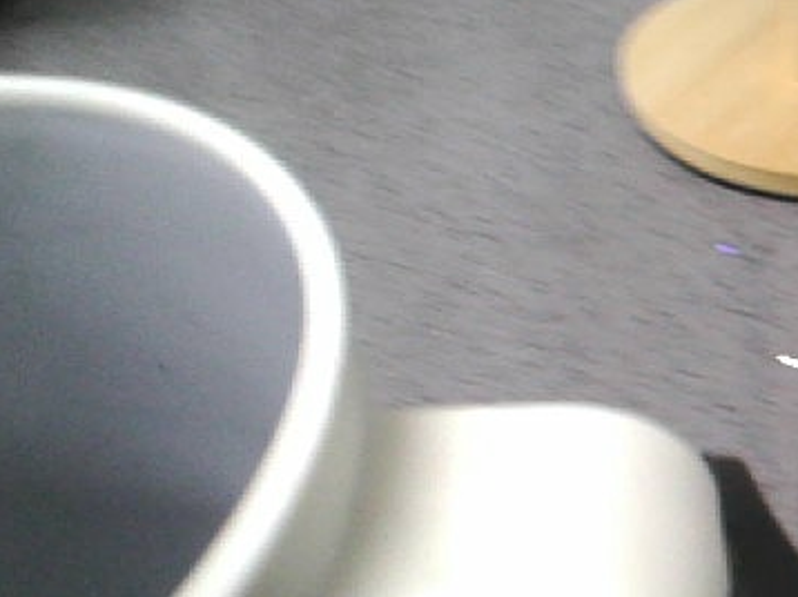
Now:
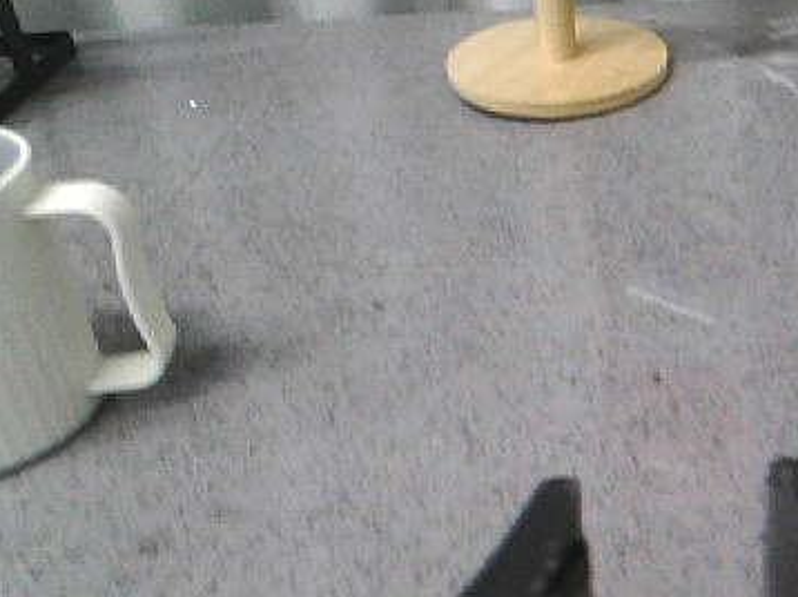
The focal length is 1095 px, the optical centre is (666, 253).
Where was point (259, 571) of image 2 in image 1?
out of view
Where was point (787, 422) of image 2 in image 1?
out of view
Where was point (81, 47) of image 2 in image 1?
out of view
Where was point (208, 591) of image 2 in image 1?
out of view
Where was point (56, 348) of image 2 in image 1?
out of view
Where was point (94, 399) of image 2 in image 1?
out of view
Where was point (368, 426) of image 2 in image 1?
out of view
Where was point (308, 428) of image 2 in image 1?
out of view
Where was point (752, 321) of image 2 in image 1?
out of view
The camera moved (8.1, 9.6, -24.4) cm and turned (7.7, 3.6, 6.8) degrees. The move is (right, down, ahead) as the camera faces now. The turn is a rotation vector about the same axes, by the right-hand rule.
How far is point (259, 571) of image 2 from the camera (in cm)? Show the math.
In image 1: out of view, so can't triangulate
Depth by eye: about 32.2 cm
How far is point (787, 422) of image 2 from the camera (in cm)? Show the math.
In image 1: out of view, so can't triangulate
Depth by eye: about 36.4 cm
